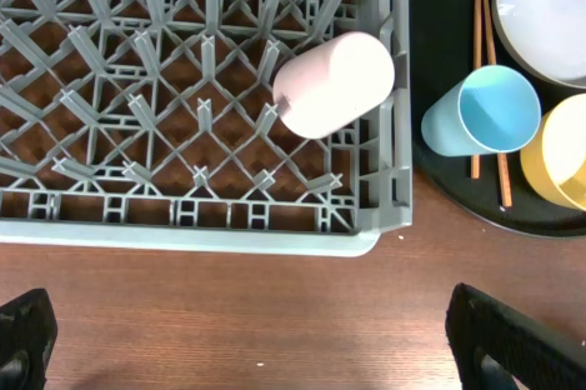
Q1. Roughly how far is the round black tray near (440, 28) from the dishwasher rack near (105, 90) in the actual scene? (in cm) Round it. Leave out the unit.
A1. 36

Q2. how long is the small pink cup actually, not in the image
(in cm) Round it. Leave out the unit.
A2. 10

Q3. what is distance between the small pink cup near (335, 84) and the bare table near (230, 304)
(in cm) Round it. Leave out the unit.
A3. 23

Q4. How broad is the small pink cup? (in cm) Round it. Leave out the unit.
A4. 6

